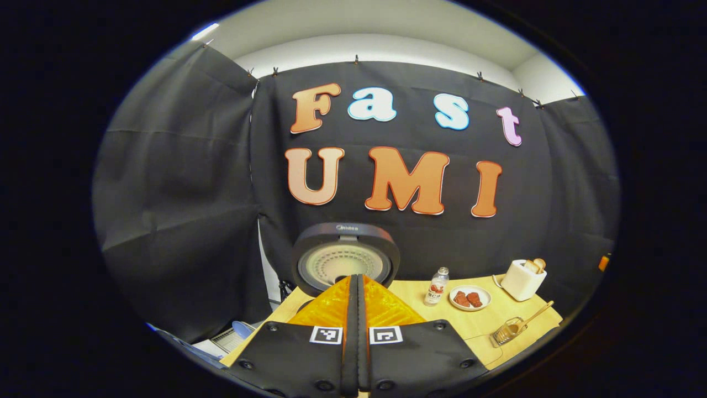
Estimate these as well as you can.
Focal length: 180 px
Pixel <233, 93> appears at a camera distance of 0.64 m.
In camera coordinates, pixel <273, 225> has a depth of 0.97 m.
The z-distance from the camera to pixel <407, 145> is 0.71 m.
